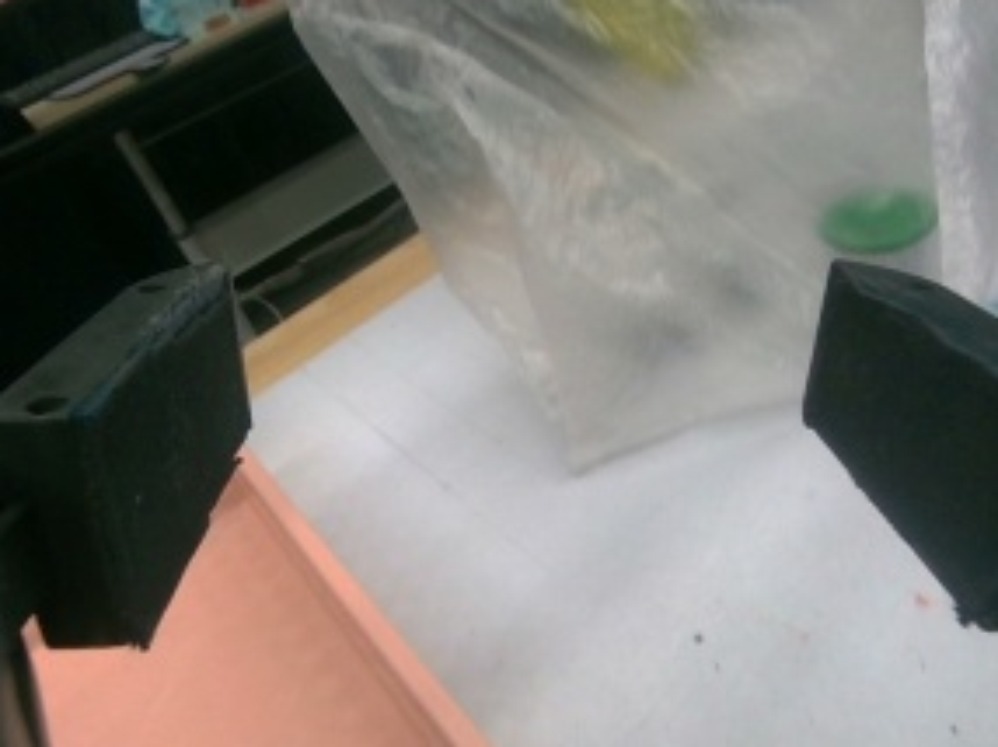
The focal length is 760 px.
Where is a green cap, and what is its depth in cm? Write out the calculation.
Position in the image: (881, 218)
Opposite edges: (876, 192), (881, 251)
Span in pixels = sqrt((881 - 876)^2 + (251 - 192)^2) = 59 px
Physical span: about 2.2 cm
Distance = focal length * physical span / span in pixels = 760 * 2.2 / 59 = 28.3 cm
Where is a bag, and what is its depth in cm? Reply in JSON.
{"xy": [692, 162], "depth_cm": 27.1}
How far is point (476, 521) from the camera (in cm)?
29.4
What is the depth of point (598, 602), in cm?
24.9
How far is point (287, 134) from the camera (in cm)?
165.3
